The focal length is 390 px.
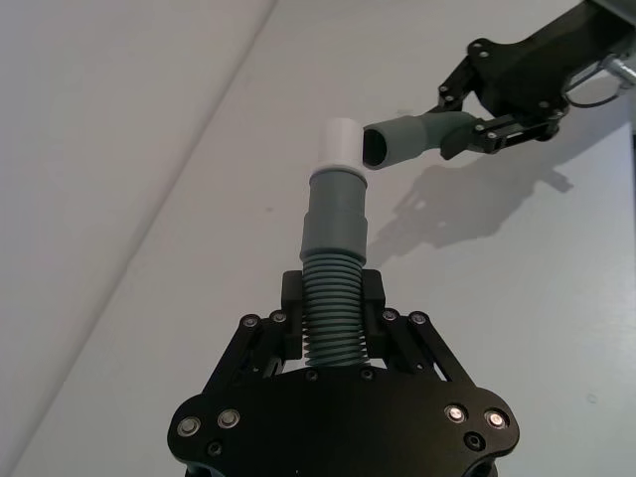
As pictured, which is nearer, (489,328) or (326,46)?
(489,328)

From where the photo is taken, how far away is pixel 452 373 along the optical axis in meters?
0.12

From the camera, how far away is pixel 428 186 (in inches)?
13.30

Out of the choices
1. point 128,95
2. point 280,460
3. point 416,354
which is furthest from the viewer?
point 128,95

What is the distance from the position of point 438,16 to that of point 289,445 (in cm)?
49.5

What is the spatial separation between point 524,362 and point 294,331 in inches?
7.06

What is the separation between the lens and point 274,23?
55.7cm

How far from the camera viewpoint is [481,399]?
0.11 metres

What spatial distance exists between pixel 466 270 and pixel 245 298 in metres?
0.18

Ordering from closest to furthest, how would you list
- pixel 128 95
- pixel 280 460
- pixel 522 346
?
pixel 280 460
pixel 522 346
pixel 128 95

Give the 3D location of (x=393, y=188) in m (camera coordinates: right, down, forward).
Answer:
(0.068, -0.046, 0.350)

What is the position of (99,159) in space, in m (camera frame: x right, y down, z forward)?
(-0.212, -0.079, 0.379)

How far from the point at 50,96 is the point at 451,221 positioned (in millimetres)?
352

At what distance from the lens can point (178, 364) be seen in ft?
1.07

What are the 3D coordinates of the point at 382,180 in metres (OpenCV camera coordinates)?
(0.060, -0.055, 0.359)

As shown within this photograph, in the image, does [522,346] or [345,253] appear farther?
[522,346]

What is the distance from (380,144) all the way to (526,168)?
0.17 metres

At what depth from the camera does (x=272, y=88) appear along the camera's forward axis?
0.49m

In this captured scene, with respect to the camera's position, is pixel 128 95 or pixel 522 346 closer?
pixel 522 346

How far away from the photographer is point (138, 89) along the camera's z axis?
40.2 cm

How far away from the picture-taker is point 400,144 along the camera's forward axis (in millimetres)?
225

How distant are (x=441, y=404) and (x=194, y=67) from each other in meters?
0.47

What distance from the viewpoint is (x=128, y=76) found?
1.274 feet
